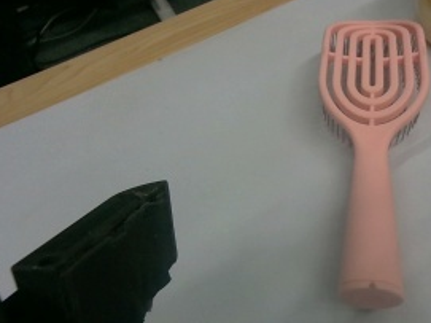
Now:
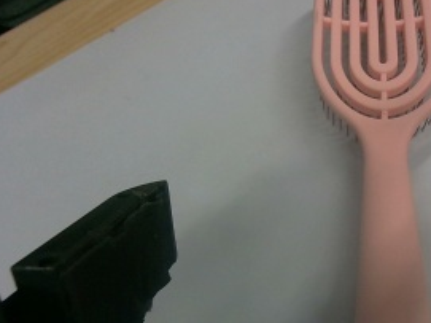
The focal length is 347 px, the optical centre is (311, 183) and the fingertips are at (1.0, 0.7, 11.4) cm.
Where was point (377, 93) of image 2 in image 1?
[367, 106]
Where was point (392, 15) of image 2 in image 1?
[380, 54]
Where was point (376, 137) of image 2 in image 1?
[364, 138]
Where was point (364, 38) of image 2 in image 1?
[359, 68]
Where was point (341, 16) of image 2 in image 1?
[342, 53]
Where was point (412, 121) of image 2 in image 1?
[394, 127]
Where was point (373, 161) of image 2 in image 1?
[360, 158]
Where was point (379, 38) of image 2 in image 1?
[370, 69]
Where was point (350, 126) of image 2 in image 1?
[345, 130]
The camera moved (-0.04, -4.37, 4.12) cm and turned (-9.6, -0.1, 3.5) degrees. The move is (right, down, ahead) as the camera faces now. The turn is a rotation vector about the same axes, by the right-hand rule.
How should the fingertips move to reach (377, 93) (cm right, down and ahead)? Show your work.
In image 1: (367, 106)
Lens distortion: small
Corrected for the turn = (367, 106) rotated by (9.6, 0.1, -3.5) degrees = (364, 38)
Parallax in y = 38 − 93 = -55 px
Pixels from centre = 38 − 183 = -145 px
Depth = (focal length × move down − pixels from centre × move ahead) / parallax = (347 × (-4.37) − (-145) × 4.12) / (-55) = (-1516.39 − (-597.4)) / (-55) = -918.99 / (-55) = 16.7 cm
Right of the camera = (x − centre x) × depth / focal length = (377 − 311) × 16.7 / 347 = 3.2 cm
Down from the camera = (y − centre y) × depth / focal length = (93 − 183) × 16.7 / 347 = -4.3 cm
From the fingertips = (right, down, depth) − fingertips = (3.2, -4.3, 16.7) − (1.0, 0.7, 11.4) = (2.2, -5.0, 5.3) cm
Between the fingers? no
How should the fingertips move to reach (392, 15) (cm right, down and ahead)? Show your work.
In image 1: (380, 54)
Lens distortion: small
Corrected for the turn = (380, 54) rotated by (9.6, 0.1, -3.5) degrees = (376, -22)
Parallax in y = -22 − 15 = -37 px
Pixels from centre = -22 − 183 = -205 px
Depth = (focal length × move down − pixels from centre × move ahead) / parallax = (347 × (-4.37) − (-205) × 4.12) / (-37) = (-1516.39 − (-844.6)) / (-37) = -671.79 / (-37) = 18.2 cm
Right of the camera = (x − centre x) × depth / focal length = (392 − 311) × 18.2 / 347 = 4.2 cm
Down from the camera = (y − centre y) × depth / focal length = (15 − 183) × 18.2 / 347 = -8.8 cm
From the fingertips = (right, down, depth) − fingertips = (4.2, -8.8, 18.2) − (1.0, 0.7, 11.4) = (3.2, -9.5, 6.8) cm
Between the fingers? no
